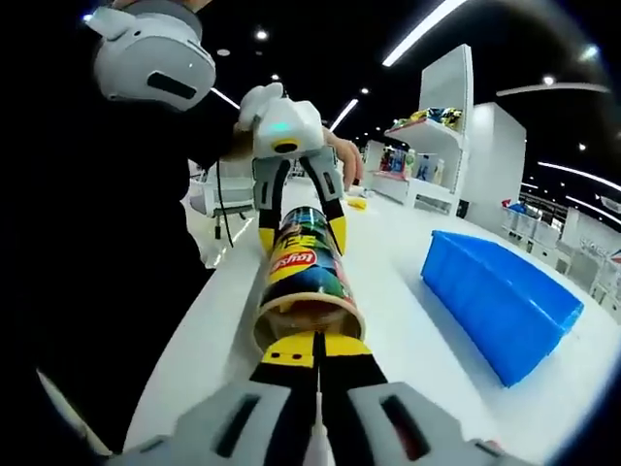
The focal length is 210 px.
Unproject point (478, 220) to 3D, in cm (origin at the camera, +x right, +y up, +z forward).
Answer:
(222.1, 18.2, 225.6)

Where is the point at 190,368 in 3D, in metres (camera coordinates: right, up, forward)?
(-0.088, -0.091, 0.095)

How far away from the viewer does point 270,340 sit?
113mm

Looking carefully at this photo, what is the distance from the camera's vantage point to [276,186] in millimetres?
242

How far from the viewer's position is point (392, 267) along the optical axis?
30.4 cm

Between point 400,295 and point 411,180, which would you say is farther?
point 411,180

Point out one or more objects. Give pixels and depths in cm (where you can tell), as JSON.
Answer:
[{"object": "pale lid", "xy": [305, 316]}, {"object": "can", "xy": [303, 261], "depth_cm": 13.2}, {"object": "table", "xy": [407, 339], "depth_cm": 15.9}, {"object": "blue box", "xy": [500, 301]}]

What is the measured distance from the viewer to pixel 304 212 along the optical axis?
0.836ft

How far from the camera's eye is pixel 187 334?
0.397 ft

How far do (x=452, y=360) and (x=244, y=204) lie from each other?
1581mm

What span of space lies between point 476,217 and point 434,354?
3035mm

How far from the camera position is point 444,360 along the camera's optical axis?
0.131m

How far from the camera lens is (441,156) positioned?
1.147m

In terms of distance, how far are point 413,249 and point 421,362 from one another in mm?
301

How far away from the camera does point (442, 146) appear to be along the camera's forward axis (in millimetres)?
1128

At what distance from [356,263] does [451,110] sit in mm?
1325

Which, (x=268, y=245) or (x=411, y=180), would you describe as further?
(x=411, y=180)

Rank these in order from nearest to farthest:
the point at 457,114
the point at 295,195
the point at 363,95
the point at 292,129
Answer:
the point at 292,129 → the point at 295,195 → the point at 457,114 → the point at 363,95
